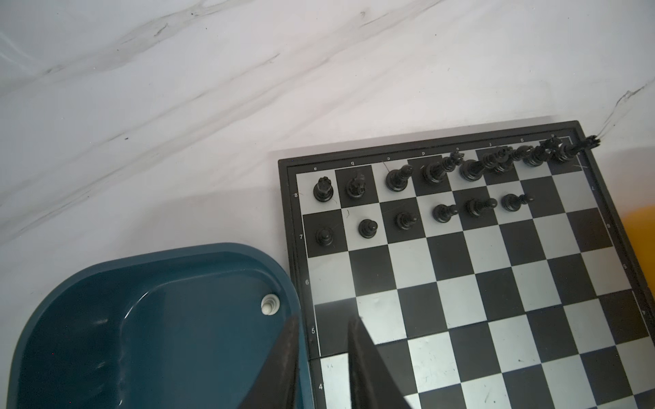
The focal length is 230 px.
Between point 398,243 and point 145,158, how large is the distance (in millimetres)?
256

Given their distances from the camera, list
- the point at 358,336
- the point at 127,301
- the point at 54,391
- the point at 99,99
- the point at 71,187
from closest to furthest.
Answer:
the point at 358,336 < the point at 54,391 < the point at 127,301 < the point at 71,187 < the point at 99,99

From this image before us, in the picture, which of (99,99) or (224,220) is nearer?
(224,220)

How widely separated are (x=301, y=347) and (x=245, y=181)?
14.9 centimetres

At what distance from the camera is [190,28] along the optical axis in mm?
266

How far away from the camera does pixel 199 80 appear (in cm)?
25.2

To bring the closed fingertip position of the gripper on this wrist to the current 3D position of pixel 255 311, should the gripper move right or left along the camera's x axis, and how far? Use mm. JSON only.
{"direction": "left", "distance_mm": 59}

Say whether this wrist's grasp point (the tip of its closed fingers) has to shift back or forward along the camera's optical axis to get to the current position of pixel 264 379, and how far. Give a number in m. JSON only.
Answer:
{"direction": "back", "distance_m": 0.031}

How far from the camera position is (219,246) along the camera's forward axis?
0.151 meters

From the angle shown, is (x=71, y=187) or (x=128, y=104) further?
(x=128, y=104)

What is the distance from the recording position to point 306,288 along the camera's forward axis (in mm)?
191

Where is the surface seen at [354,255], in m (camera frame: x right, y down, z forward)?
(0.026, 0.046, 0.199)

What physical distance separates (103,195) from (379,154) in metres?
0.266

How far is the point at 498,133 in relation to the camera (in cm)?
23.4

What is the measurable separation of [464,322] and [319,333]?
122 mm

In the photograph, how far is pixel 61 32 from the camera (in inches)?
10.06

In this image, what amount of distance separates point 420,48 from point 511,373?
31.9 centimetres

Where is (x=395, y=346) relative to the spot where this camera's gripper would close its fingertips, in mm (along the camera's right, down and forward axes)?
(58, 61, 91)

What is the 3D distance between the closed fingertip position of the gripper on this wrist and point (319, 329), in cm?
10.3

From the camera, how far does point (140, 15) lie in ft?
0.875

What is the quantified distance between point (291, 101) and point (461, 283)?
0.236 m

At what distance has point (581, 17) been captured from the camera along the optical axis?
0.305 m

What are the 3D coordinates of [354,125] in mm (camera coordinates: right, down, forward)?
(33, -75, 250)

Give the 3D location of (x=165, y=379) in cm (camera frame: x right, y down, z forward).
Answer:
(-12.8, 13.7, 18.6)

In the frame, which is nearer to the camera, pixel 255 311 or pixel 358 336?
pixel 358 336

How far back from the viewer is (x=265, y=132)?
0.243 metres

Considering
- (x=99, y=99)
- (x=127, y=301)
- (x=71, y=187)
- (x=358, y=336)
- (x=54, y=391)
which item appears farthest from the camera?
(x=99, y=99)
